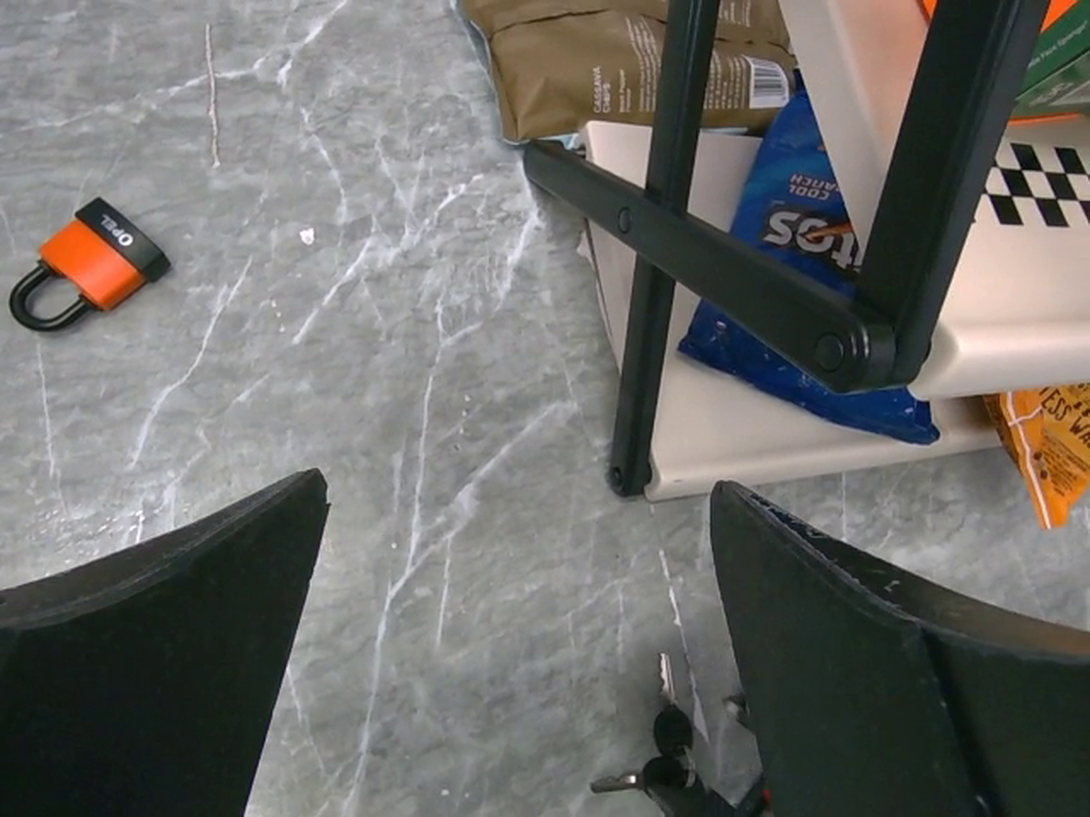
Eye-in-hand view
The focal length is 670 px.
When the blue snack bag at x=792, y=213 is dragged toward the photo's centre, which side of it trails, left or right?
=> right
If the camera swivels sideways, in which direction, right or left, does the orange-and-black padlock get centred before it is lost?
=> left
